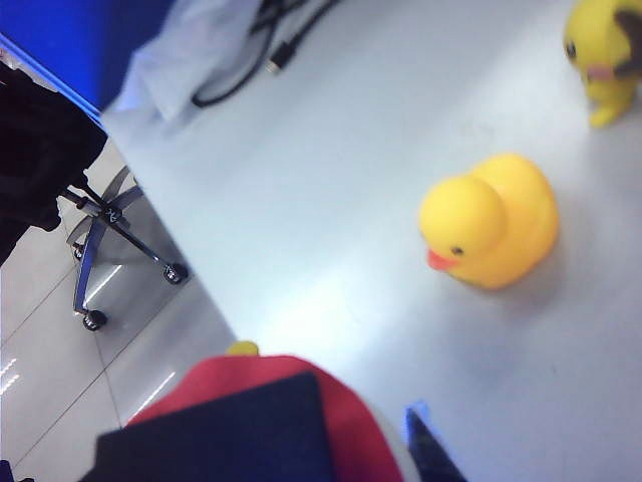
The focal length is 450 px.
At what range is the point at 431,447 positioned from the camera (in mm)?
85

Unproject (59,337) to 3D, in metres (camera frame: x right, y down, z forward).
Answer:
(-1.105, 0.406, 1.897)

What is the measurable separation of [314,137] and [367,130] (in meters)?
0.037

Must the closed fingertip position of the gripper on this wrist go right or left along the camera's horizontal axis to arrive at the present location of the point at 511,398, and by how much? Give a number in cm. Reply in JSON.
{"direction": "right", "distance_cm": 6.9}

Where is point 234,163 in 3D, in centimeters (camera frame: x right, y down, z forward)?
(-6.1, -5.1, 30.2)

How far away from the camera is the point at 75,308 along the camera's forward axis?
1818 millimetres

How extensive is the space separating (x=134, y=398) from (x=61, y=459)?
36.4 cm

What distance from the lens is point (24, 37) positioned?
15.94 inches

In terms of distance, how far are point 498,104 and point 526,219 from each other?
3.27 inches

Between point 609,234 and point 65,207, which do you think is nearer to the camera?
point 609,234

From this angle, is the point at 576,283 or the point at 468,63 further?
the point at 468,63

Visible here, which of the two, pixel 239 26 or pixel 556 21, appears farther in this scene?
pixel 239 26

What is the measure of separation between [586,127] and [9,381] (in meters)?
2.385

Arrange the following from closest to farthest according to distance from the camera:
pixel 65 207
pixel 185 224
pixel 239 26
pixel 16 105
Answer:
pixel 185 224 → pixel 239 26 → pixel 16 105 → pixel 65 207

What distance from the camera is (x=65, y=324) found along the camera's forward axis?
6.306 ft

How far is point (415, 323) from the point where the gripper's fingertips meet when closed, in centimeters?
9.5

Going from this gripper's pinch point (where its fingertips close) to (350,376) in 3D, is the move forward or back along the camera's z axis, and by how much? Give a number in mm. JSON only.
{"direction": "forward", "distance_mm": 88}

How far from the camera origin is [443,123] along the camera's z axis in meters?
0.225

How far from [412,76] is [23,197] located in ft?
4.600

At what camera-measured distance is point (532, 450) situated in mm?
140

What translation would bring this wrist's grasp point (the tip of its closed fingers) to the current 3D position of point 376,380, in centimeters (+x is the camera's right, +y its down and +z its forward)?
(2.8, 1.7, 8.2)

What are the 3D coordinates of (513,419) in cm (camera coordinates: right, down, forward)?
(5.9, 5.7, 14.6)

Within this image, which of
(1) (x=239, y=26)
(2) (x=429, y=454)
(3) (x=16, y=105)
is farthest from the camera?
(3) (x=16, y=105)

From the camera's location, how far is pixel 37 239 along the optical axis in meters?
2.437

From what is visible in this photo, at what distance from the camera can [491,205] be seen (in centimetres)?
14.5

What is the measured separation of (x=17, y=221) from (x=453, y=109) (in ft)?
4.873

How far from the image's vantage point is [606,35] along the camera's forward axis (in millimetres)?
148
